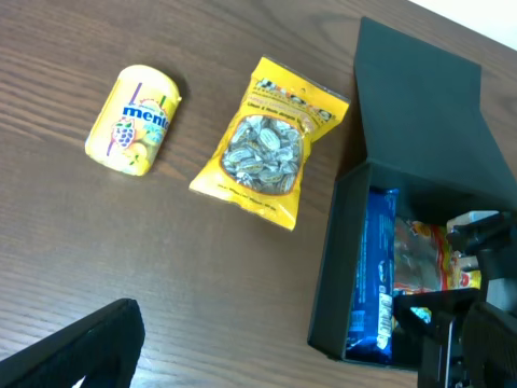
(1) I need the approach-axis distance from the fingertips to the yellow snack packet located at (291, 111).
Solution: 293 mm
(2) From the tips of the fingers, how far forward along the approach axis is the small yellow can?
Solution: 230 mm
(3) The gripper needs to line up with the small yellow can; what side-to-side move does that take?
Solution: left 142 mm
(4) How far must I translate sideways so my jaws align with the yellow snack packet located at (291, 111)?
Solution: left 9 mm
